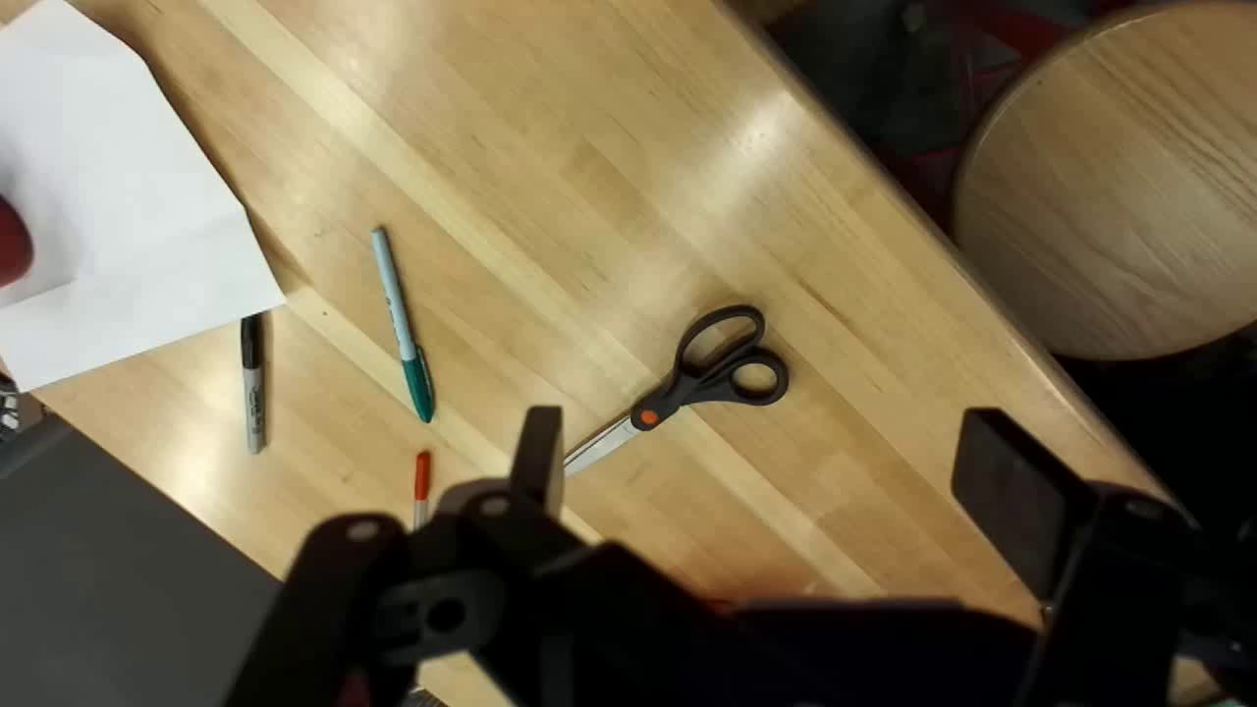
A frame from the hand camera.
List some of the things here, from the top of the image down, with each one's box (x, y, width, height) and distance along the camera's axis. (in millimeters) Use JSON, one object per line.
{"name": "white paper sheet", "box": [0, 0, 283, 390], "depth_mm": 486}
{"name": "round wooden stool", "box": [954, 2, 303, 358], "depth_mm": 715}
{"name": "green marker", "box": [371, 227, 63, 196], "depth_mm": 476}
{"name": "black scissors", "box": [565, 304, 224, 172], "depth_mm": 442}
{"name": "black marker", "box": [241, 313, 24, 141], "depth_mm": 498}

